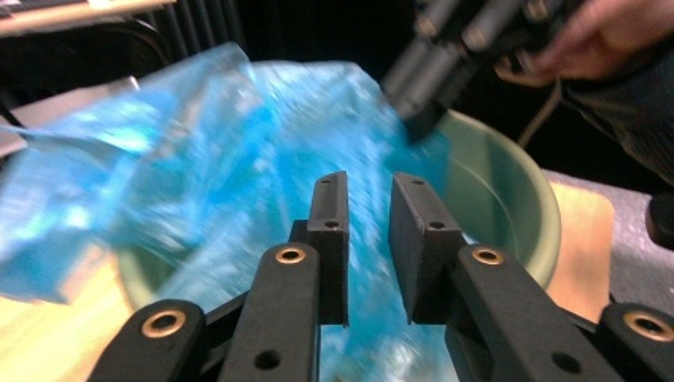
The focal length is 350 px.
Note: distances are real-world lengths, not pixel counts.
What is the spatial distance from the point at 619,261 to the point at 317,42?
130.1 centimetres

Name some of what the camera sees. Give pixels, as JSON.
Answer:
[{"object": "bag", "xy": [197, 144]}]

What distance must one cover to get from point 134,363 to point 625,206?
167.9cm

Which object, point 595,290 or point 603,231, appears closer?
point 595,290

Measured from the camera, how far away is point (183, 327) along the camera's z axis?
0.054 meters

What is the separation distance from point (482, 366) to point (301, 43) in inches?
57.98

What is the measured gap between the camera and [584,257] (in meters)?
0.382

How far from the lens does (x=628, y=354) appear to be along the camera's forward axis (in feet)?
0.171

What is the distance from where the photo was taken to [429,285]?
8.0 centimetres

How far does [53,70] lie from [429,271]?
1152 mm

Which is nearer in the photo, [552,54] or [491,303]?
[491,303]

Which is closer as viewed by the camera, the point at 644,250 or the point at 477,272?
the point at 477,272

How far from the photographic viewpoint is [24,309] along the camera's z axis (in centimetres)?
36.9

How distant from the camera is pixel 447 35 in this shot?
153mm

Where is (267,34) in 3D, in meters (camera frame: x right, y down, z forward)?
(-0.282, -0.639, 1.402)

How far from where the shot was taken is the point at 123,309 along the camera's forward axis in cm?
36.1

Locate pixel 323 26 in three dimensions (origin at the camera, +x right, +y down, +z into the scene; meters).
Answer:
(-0.052, -0.621, 1.297)

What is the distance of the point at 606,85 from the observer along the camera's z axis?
8.54 inches
